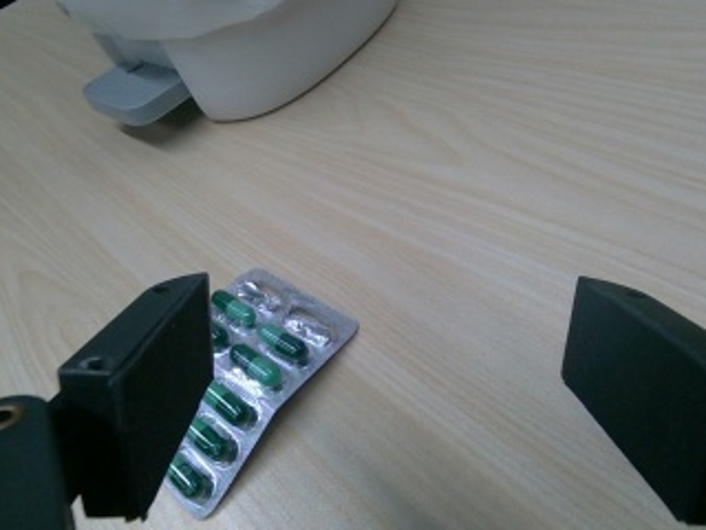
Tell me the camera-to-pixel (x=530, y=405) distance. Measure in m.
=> 0.144 m
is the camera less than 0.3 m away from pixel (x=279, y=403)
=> yes
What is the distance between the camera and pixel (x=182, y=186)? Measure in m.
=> 0.245 m
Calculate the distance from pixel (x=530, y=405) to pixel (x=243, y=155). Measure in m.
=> 0.182 m
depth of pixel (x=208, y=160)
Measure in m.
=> 0.255 m
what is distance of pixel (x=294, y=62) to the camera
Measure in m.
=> 0.251 m
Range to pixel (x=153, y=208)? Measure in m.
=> 0.240 m
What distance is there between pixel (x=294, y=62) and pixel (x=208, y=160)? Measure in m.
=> 0.069 m
